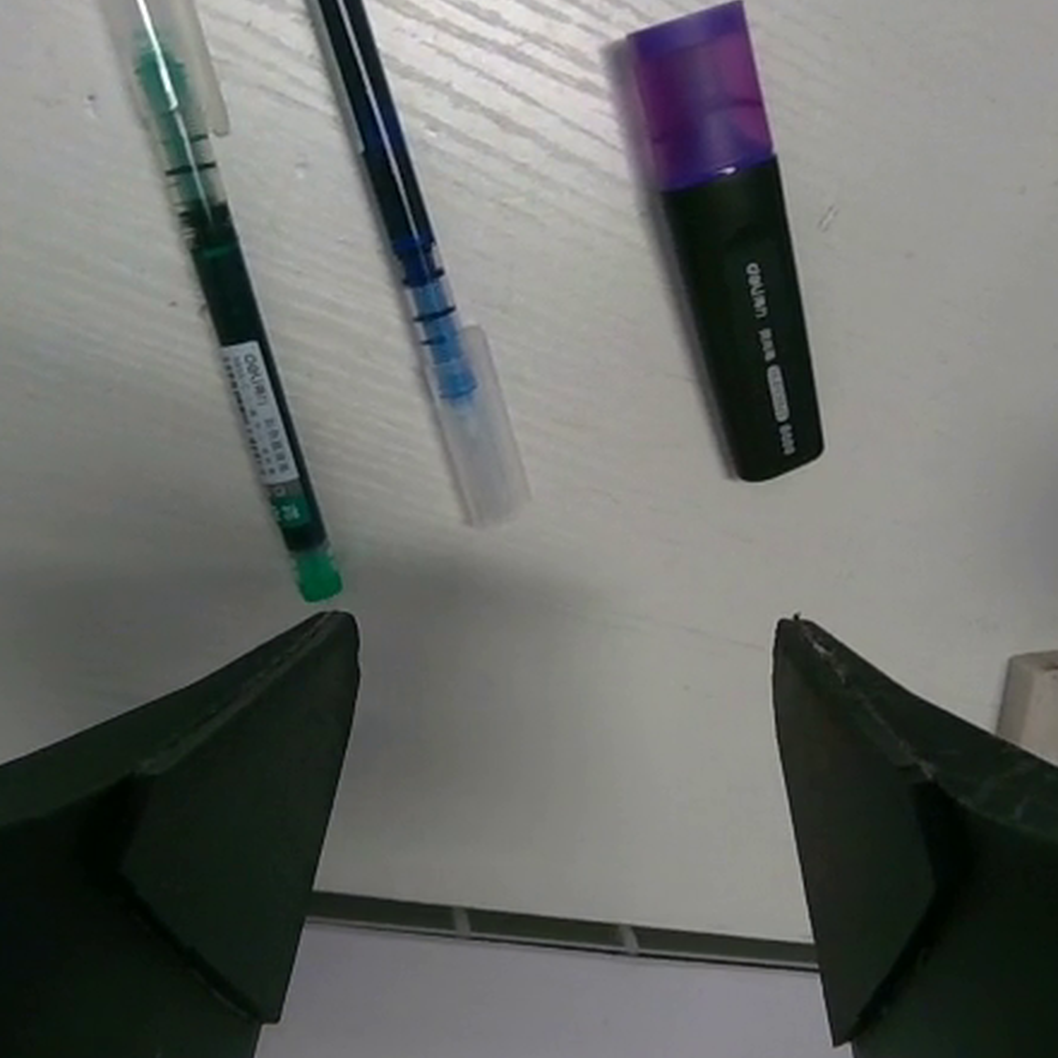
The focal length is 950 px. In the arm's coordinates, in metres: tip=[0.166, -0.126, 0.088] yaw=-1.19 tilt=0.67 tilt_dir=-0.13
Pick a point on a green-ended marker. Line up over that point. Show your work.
Green-ended marker: at (183, 92)
Going straight down, the gripper lands at: (450, 500)
Error right in the image ≈ -0.048 m
Error up in the image ≈ 0.086 m
Image right, in the arm's axes = (cos(yaw), sin(yaw)) = (cos(-1.19), sin(-1.19)) = (0.372, -0.928)
Image up, in the arm's axes = (-sin(yaw), cos(yaw)) = (0.928, 0.372)
Move = error right × image right + error up × image up = -0.048 × (0.372, -0.928) + 0.086 × (0.928, 0.372) = (0.062, 0.077) m
New position = tip + move = (0.166, -0.126) + (0.062, 0.077) = (0.228, -0.049) m
Length of the move = √(0.062² + 0.077²) = 0.099 m
Lined up already (within 0.02 m)? 0.099 ≥ 0.02, so no
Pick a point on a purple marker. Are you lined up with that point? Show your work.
Purple marker: at (694, 63)
Going straight down, the gripper lands at: (450, 500)
Error right in the image ≈ 0.051 m
Error up in the image ≈ 0.094 m
Image right, in the arm's axes = (cos(yaw), sin(yaw)) = (cos(-1.19), sin(-1.19)) = (0.372, -0.928)
Image up, in the arm's axes = (-sin(yaw), cos(yaw)) = (0.928, 0.372)
Move = error right × image right + error up × image up = 0.051 × (0.372, -0.928) + 0.094 × (0.928, 0.372) = (0.106, -0.012) m
New position = tip + move = (0.166, -0.126) + (0.106, -0.012) = (0.272, -0.138) m
Length of the move = √(0.106² + (-0.012)²) = 0.107 m
Lined up (within 0.02 m)? 0.107 ≥ 0.02, so no
